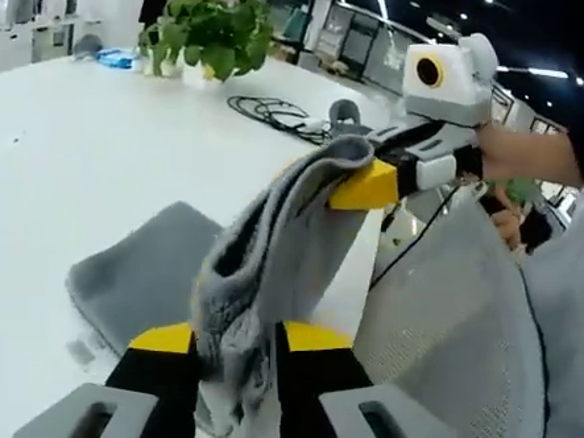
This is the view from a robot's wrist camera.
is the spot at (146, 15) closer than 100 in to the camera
Yep.
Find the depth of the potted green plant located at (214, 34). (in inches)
22.2
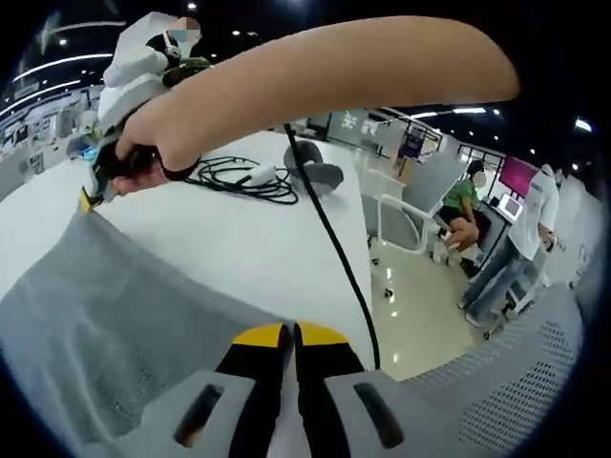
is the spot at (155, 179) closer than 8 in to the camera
Yep.
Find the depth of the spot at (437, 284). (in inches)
62.4
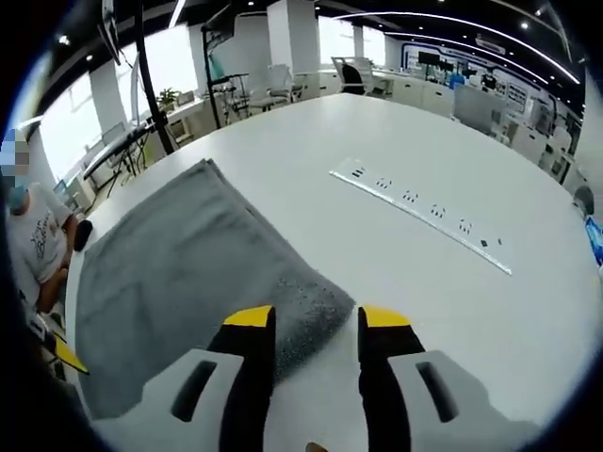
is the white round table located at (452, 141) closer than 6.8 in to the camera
Nope.
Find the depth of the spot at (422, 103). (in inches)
70.5
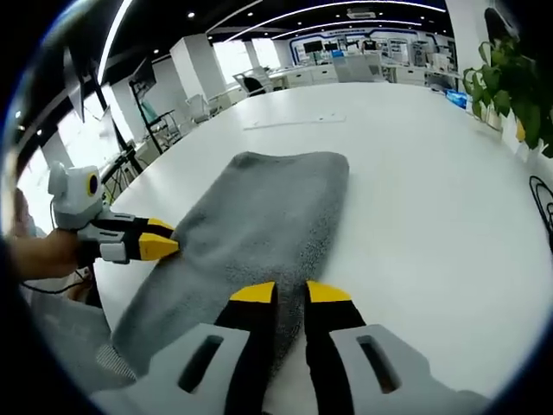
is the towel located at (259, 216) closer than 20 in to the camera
Yep.
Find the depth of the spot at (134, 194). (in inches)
17.4
